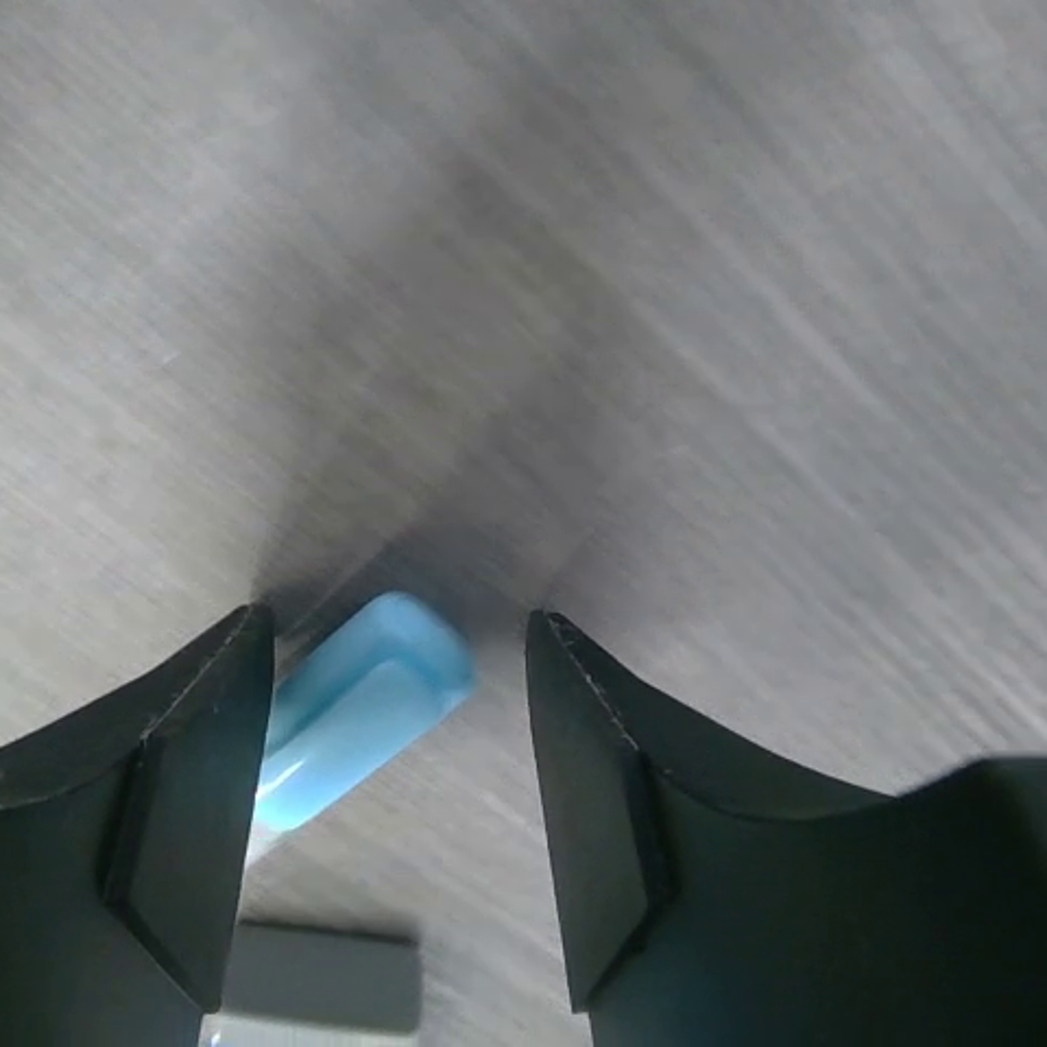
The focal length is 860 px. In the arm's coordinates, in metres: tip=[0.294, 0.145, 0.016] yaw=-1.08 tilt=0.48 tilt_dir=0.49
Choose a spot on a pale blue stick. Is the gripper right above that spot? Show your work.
Pale blue stick: pixel (365, 701)
Going straight down, the gripper lands at: (395, 625)
Gap right in the picture ≈ -0.005 m
Gap up in the picture ≈ -0.004 m
Picture right, in the arm's axes = (cos(yaw), sin(yaw)) = (cos(-1.08), sin(-1.08)) = (0.471, -0.882)
Picture up, in the arm's axes = (-sin(yaw), cos(yaw)) = (0.882, 0.471)
Move = gap right · picture right + gap up · picture up = -0.005 · (0.471, -0.882) + (-0.004) · (0.882, 0.471) = (-0.006, 0.003) m
New position = tip + move = (0.294, 0.145) + (-0.006, 0.003) = (0.288, 0.148) m
Length of the move = √((-0.006)² + 0.003²) = 0.007 m
Lined up (within 0.02 m)? 0.007 < 0.02, so yes
